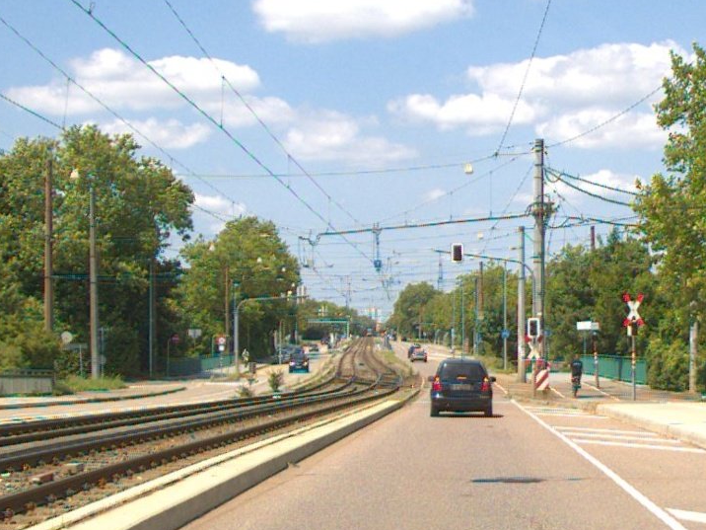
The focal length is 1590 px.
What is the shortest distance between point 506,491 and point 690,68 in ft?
119

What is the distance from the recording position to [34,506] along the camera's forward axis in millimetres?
13961

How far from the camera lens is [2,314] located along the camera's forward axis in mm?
82105

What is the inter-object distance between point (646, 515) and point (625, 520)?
0.59 metres

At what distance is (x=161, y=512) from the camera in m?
12.9

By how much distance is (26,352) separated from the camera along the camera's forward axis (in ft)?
267

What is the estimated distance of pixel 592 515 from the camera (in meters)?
14.4

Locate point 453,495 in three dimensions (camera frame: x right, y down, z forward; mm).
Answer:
(1037, 2295, 16550)

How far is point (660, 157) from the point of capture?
168 feet

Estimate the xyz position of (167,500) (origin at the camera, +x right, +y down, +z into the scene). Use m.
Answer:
(-1.58, 1.92, 13.83)

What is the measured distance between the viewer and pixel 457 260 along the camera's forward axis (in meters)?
65.8

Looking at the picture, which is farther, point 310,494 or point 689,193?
point 689,193

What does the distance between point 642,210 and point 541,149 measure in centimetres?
1752

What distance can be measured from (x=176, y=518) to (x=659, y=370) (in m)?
64.0

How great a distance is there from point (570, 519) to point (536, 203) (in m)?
54.7

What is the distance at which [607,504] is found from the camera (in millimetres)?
15558

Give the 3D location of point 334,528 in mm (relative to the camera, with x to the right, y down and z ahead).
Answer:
(-157, 2122, 13466)

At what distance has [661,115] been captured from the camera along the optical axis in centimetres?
5200

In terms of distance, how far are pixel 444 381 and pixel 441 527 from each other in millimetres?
30497
